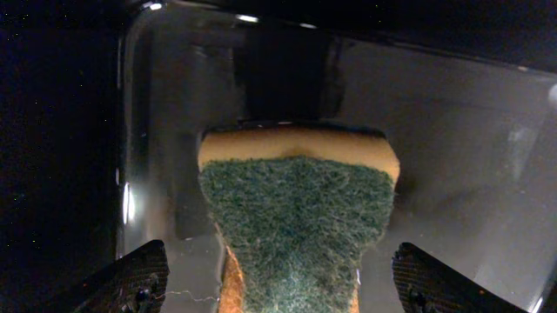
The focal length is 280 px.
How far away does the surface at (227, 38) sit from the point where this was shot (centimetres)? Roughly 8.8 centimetres
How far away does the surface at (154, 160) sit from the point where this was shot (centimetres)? Roughly 9.9 centimetres
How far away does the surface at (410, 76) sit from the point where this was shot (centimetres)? Roughly 9.2 centimetres
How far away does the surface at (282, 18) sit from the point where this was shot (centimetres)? Roughly 8.6 centimetres
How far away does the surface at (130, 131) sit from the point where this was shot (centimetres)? Roughly 9.5 centimetres
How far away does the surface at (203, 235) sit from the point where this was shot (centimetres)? Roughly 10.7 centimetres
